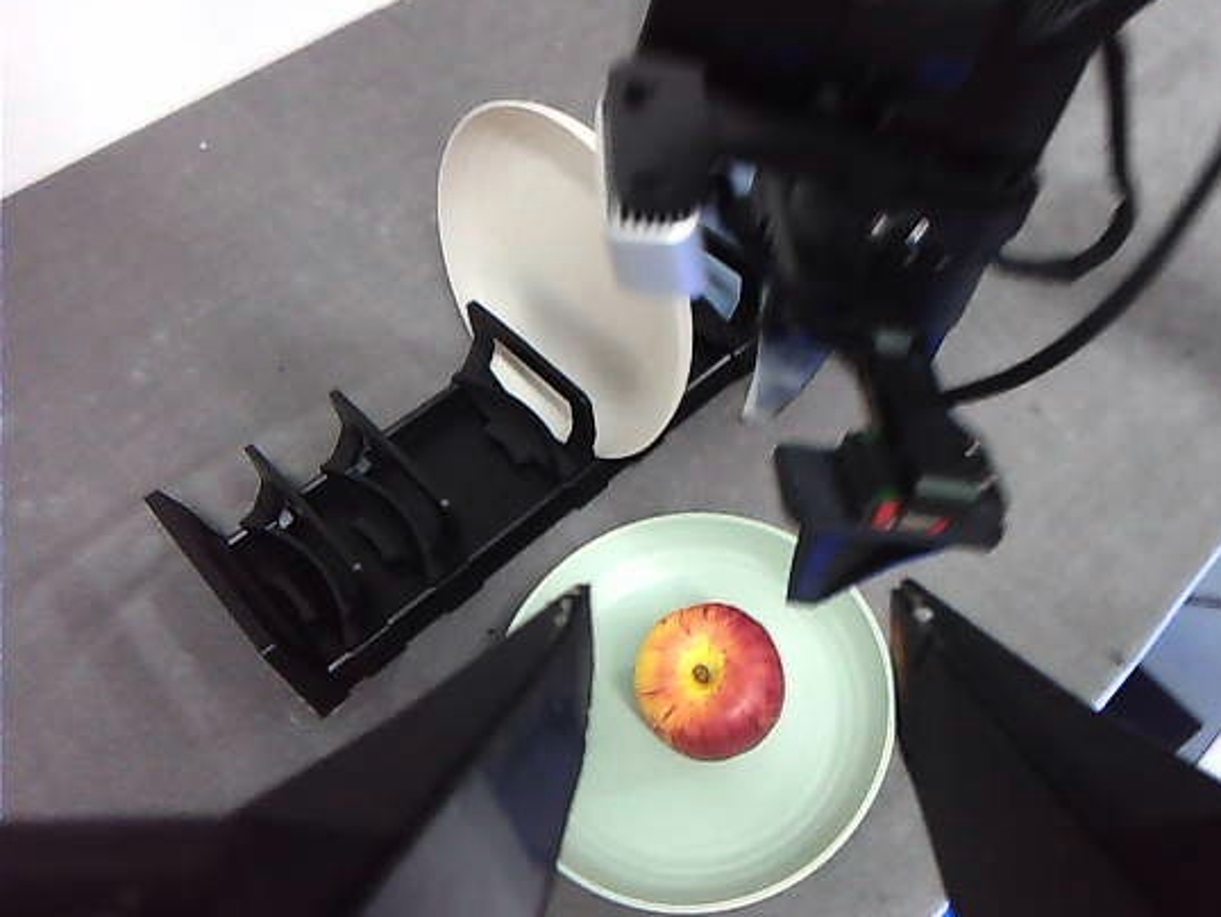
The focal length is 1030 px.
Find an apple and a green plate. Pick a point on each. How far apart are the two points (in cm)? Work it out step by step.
Apple: at (709, 668), depth ≈ 46.4 cm
Green plate: at (668, 834), depth ≈ 47.8 cm
Gap in the image plane ≈ 8.2 cm
Depth gap = 47.8 - 46.4 = 1.4 cm
Total distance = √(gap in the image plane² + depth gap²) = √(8.2² + 1.4²) = 8.3 cm
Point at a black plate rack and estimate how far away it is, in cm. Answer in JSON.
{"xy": [300, 566], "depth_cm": 55.2}
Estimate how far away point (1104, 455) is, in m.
0.611
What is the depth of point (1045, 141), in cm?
24.5
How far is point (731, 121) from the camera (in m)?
0.227
